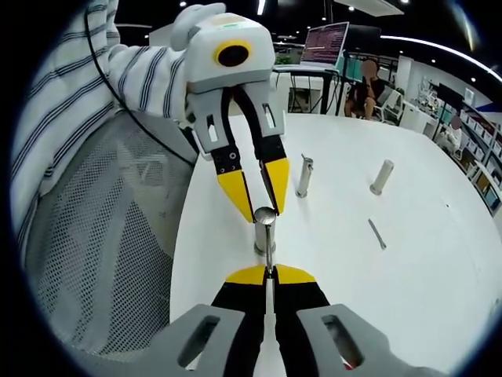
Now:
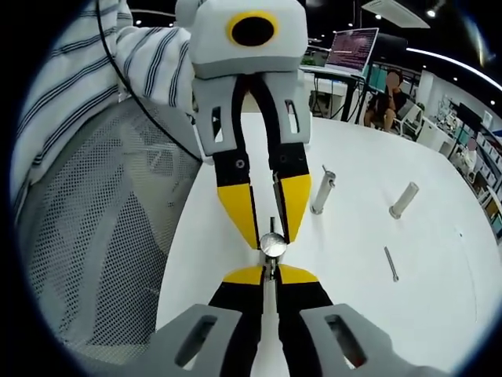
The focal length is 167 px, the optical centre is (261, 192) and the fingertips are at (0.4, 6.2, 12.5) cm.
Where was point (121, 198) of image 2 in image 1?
[125, 207]
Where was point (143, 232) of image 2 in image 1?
[147, 238]
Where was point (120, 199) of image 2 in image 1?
[123, 209]
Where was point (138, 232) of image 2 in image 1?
[143, 239]
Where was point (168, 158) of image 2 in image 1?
[158, 168]
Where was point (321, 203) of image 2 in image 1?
[305, 186]
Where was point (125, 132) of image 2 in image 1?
[123, 143]
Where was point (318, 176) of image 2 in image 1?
[298, 162]
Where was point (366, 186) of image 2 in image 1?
[345, 169]
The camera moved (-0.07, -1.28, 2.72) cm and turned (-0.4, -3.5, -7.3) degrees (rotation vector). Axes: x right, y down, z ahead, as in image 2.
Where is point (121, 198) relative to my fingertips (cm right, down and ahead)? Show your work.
In image 1: (125, 207)
Lens distortion: large, but it mostly cancels out here
Without the rotation = (125, 207) rotated by (0.4, 3.5, 7.3) degrees = (141, 189)
Shift in x = 141 − 121 = 20 px
Pixels from centre = 141 − 261 = -120 px
Depth = (focal length × move right − pixels from centre × move ahead) ÷ shift = (167 × (-0.07) − (-120) × 2.72) ÷ 20 = (-11.69 − (-326.4)) ÷ 20 = 314.71 ÷ 20 = 15.7 cm
Right of the camera ≈ -17.9 cm
Down from the camera ≈ 0.7 cm
Offset = (right, down, depth) − fingertips = (-17.9, 0.7, 15.7) − (0.4, 6.2, 12.5) = (-18.3, -5.5, 3.2) cm
Between the fingers? no
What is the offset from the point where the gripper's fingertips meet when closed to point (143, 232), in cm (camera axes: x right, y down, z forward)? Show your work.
In image 1: (147, 238)
Lens distortion: too large to triangulate
Depth ≈ 17.0 cm
Right of the camera ≈ -15.3 cm
Down from the camera ≈ 5.1 cm
Offset = (right, down, depth) − fingertips = (-15.3, 5.1, 17.0) − (0.4, 6.2, 12.5) = (-15.7, -1.1, 4.5) cm
Between the fingers? no
